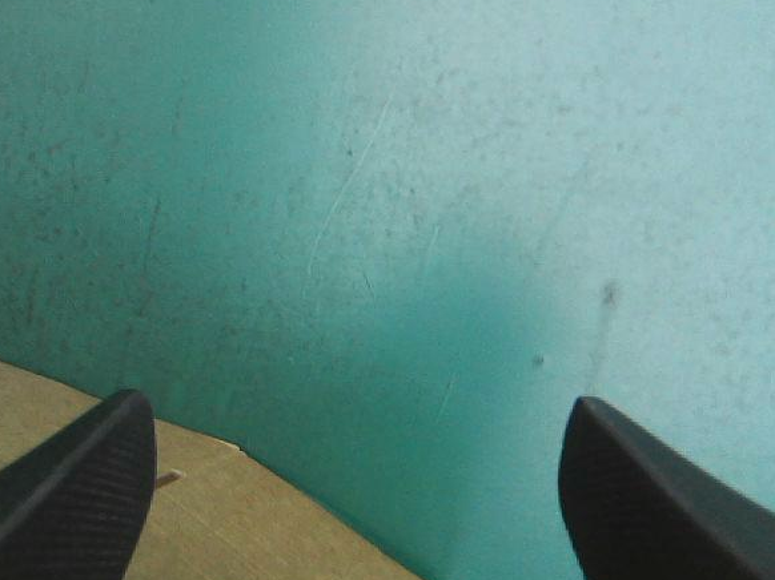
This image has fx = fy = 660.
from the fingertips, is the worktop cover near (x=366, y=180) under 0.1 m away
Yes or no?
no
